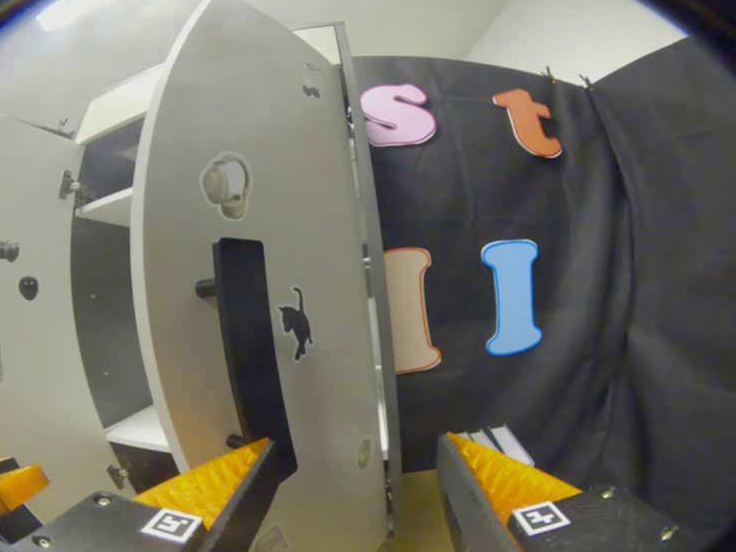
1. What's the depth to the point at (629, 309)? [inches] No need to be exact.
27
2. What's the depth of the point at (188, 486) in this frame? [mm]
79
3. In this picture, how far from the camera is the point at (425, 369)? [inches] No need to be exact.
28
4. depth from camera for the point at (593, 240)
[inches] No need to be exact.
28
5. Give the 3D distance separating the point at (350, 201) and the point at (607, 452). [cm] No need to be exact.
112
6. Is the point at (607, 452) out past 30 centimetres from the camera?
yes
